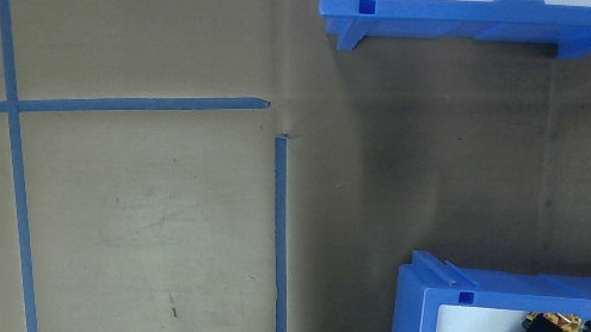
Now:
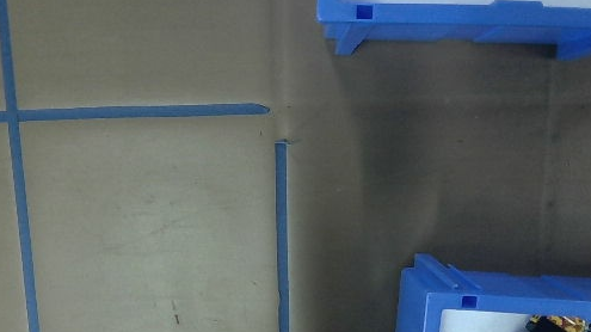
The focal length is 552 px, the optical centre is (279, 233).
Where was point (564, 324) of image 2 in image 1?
[560, 322]
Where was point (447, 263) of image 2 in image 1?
[444, 260]
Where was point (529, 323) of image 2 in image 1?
[525, 320]
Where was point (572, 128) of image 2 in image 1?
[571, 127]
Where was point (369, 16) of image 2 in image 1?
[371, 10]
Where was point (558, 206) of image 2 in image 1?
[556, 204]
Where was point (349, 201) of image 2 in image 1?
[348, 196]
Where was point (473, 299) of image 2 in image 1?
[470, 295]
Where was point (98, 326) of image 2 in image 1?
[95, 318]
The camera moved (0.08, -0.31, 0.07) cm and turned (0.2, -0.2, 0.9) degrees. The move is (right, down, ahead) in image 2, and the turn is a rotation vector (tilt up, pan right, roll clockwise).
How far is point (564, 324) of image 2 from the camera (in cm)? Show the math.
Match in image 1: (560, 322)
Lens distortion: small
With the camera's turn undone = (560, 322) rotated by (-0.2, 0.2, -0.9) degrees = (564, 320)
Parallax in y = 320 - 324 = -4 px, too small to triangulate
Depth by eye: about 45.9 cm
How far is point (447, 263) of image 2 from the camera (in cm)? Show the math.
Match in image 1: (444, 260)
Lens distortion: small
With the camera's turn undone = (444, 260) rotated by (-0.2, 0.2, -0.9) degrees = (447, 259)
Parallax in y = 259 - 263 = -4 px, too small to triangulate
Depth by eye: about 51.0 cm
